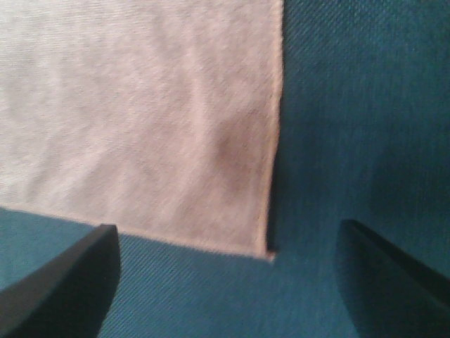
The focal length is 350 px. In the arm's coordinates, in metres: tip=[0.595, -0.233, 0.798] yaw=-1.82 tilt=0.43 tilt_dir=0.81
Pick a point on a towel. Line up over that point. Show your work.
Towel: pixel (140, 120)
Spot straight below the gripper: (262, 208)
Offset right in the picture ~ -0.068 m
Offset up in the picture ~ 0.039 m
Picture right, in the arm's axes = (cos(yaw), sin(yaw)) = (cos(-1.82), sin(-1.82)) = (-0.247, -0.969)
Picture up, in the arm's axes = (-sin(yaw), cos(yaw)) = (0.969, -0.247)
Move = offset right * picture right + offset up * picture up = -0.068 * (-0.247, -0.969) + 0.039 * (0.969, -0.247) = (0.055, 0.056) m
Goal = tip + move = (0.595, -0.233) + (0.055, 0.056) = (0.650, -0.177) m
Distance to move = sqrt(0.055**2 + 0.056**2) = 0.078 m
Lined up before the move (within 0.02 m)? 0.078 >= 0.02, so no
